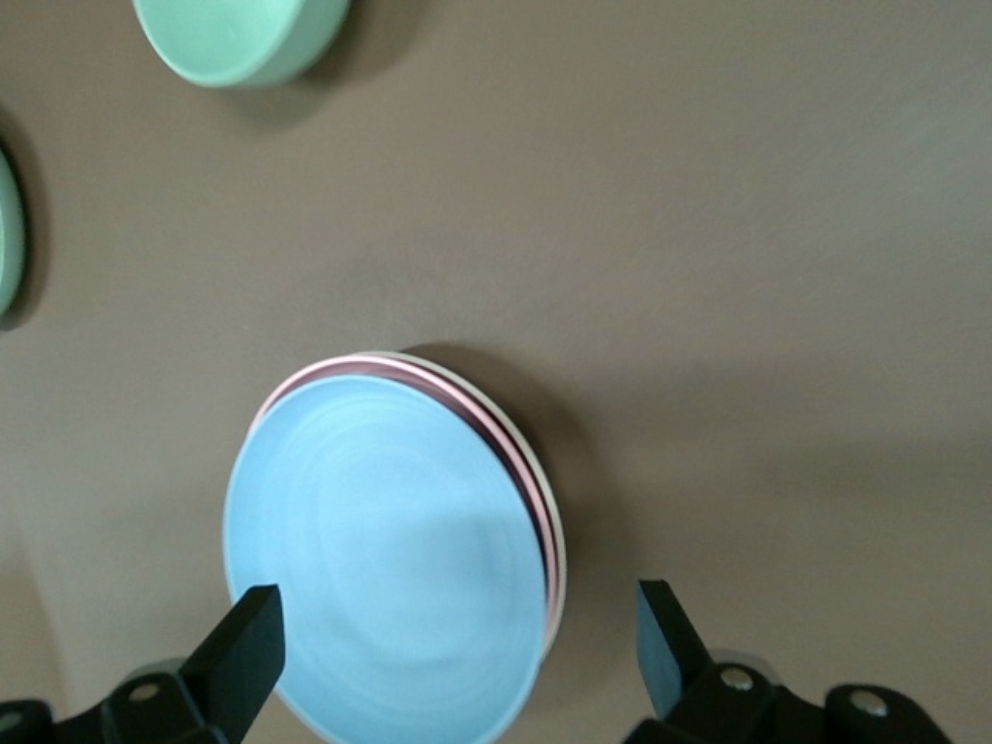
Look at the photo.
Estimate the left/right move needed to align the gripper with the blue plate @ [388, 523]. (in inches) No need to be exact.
2 inches to the left.
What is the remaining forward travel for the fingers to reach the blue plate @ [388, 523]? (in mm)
Approximately 138 millimetres.
